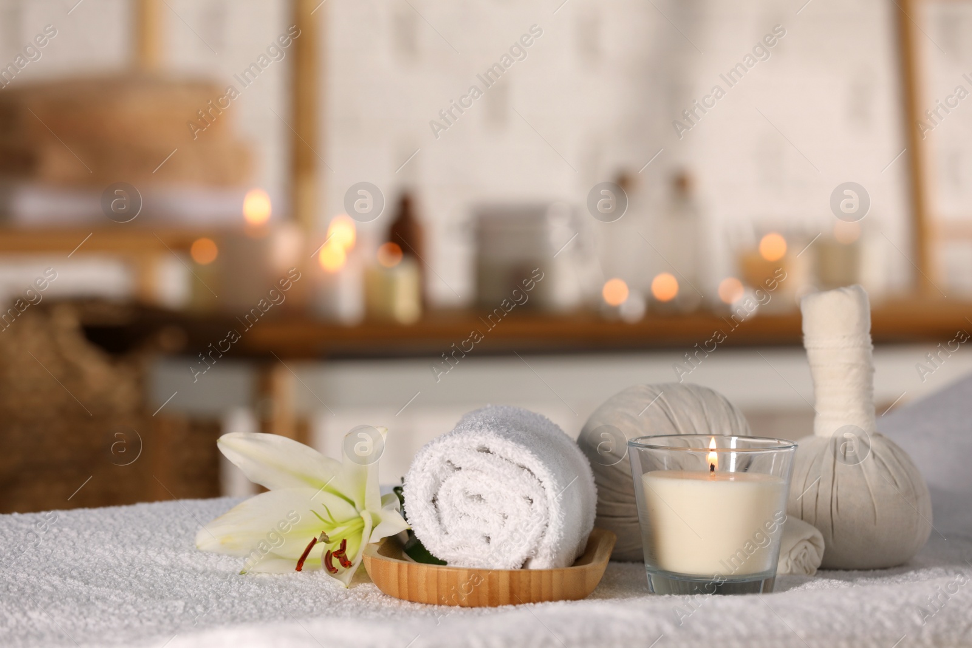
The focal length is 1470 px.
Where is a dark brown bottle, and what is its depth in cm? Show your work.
Pixel: (409, 235)
Edge pixels: (401, 192), (426, 304)
Apparent size = sqrt((426 - 401)^2 + (304 - 192)^2) = 115 px
Actual size: about 16.6 cm
Depth = focal length * actual size / apparent size = 1470 * 16.6 / 115 = 212.2 cm
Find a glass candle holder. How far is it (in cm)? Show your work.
Pixel: (712, 510)
Edge pixels: (704, 434), (717, 592)
Apparent size = sqrt((717 - 704)^2 + (592 - 434)^2) = 159 px
Actual size: about 8.0 cm
Depth = focal length * actual size / apparent size = 1470 * 8.0 / 159 = 74.0 cm
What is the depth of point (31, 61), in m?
2.40
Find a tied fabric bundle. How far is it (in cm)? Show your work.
Pixel: (852, 447)
Edge pixels: (826, 291), (873, 568)
Apparent size = sqrt((873 - 826)^2 + (568 - 291)^2) = 281 px
Actual size: about 15.7 cm
Depth = focal length * actual size / apparent size = 1470 * 15.7 / 281 = 82.1 cm
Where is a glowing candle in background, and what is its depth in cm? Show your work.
Pixel: (339, 274)
Edge pixels: (339, 214), (339, 322)
Apparent size = 322 - 214 = 108 px
Actual size: about 14.7 cm
Depth = focal length * actual size / apparent size = 1470 * 14.7 / 108 = 200.1 cm
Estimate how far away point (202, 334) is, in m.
1.88
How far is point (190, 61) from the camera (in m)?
2.44
